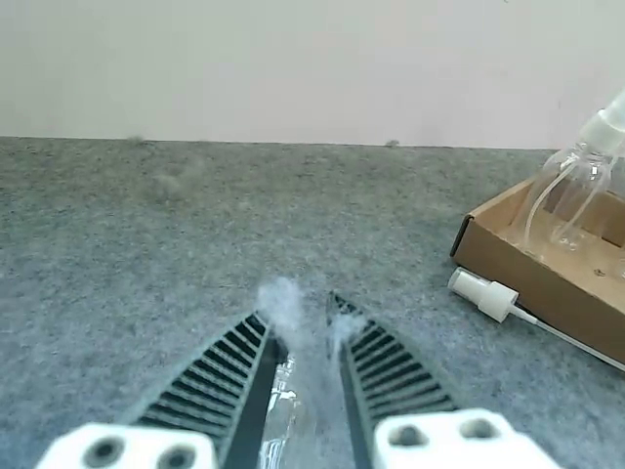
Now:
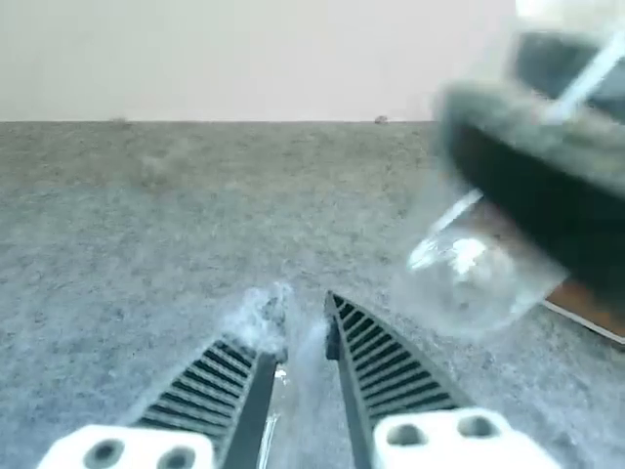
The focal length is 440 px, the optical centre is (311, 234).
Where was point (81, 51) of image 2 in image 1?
[103, 72]
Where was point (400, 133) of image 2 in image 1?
[411, 157]
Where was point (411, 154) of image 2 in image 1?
[421, 179]
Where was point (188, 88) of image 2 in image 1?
[205, 109]
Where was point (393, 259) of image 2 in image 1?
[402, 282]
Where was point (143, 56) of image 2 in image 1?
[162, 78]
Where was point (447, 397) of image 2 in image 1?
on the gripper
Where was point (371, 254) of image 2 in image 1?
[381, 277]
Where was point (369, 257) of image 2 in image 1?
[379, 279]
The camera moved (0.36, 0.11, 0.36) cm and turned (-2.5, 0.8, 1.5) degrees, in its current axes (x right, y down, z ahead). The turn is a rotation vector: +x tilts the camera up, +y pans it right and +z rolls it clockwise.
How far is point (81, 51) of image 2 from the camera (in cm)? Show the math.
Same point in image 1: (103, 72)
Lens distortion: small
Corrected for the turn = (103, 72) rotated by (2.5, -0.8, -1.5) degrees = (87, 54)
Parallax in x = 87 - 81 = 6 px, too small to triangulate
Depth by eye ≈ 36.8 cm
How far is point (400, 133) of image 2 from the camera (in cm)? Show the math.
Same point in image 1: (411, 157)
Lens distortion: small
Corrected for the turn = (411, 157) rotated by (2.5, -0.8, -1.5) degrees = (403, 135)
Parallax in x = 403 - 400 = 3 px, too small to triangulate
Depth by eye ≈ 45.7 cm
